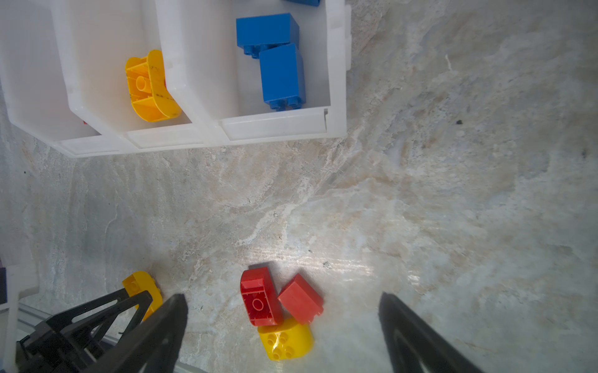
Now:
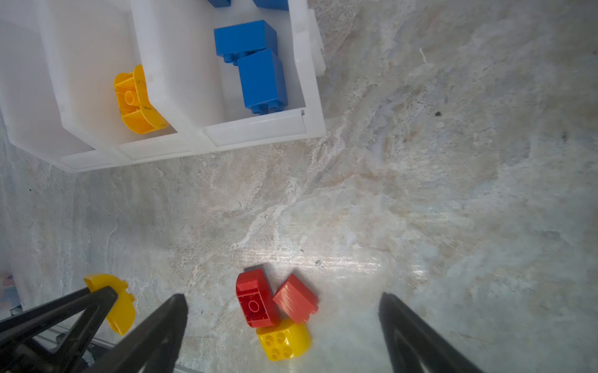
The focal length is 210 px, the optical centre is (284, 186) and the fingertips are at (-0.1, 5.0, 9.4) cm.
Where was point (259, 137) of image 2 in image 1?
[277, 134]
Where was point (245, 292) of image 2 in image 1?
[250, 290]
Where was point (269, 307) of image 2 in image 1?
[273, 306]
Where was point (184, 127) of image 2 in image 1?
[200, 118]
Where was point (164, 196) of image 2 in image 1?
[168, 187]
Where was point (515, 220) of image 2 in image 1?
[528, 233]
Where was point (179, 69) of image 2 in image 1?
[200, 57]
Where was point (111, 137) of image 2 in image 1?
[120, 123]
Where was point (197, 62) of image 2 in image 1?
[217, 52]
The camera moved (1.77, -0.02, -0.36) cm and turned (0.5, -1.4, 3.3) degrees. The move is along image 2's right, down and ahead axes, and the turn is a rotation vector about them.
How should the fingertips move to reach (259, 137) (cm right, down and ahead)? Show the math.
Same point in image 1: (277, 134)
Lens distortion: small
Without the rotation = (277, 134) rotated by (-0.5, 1.4, -3.3) degrees = (279, 136)
Parallax in x = 279 - 259 = 20 px
Pixels from centre = 279 - 284 = -5 px
Depth = (focal length * move right - pixels from centre * move ahead) / parallax = (210 * 1.77 - (-5) * (-0.36)) / 20 = (371.7 - 1.8) / 20 = 369.9 / 20 = 18.5 cm
Right of the camera ~ -2.2 cm
Down from the camera ~ -4.1 cm
From the fingertips = (right, down, depth) - fingertips = (-2.2, -4.1, 18.5) - (-0.1, 5.0, 9.4) = (-2.1, -9.1, 9.1) cm
Would the fingertips close on that exact spot? no
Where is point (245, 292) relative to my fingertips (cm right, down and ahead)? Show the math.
Same point in image 1: (250, 290)
Lens distortion: small
Without the rotation = (250, 290) rotated by (-0.5, 1.4, -3.3) degrees = (261, 294)
Parallax in x = 261 - 245 = 16 px
Pixels from centre = 261 - 284 = -23 px
Depth = (focal length * move right - pixels from centre * move ahead) / parallax = (210 * 1.77 - (-23) * (-0.36)) / 16 = (371.7 - 8.28) / 16 = 363.42 / 16 = 22.7 cm
Right of the camera ~ -4.2 cm
Down from the camera ~ 10.8 cm
From the fingertips = (right, down, depth) - fingertips = (-4.2, 10.8, 22.7) - (-0.1, 5.0, 9.4) = (-4.1, 5.8, 13.3) cm
Would the fingertips close on that exact spot? no
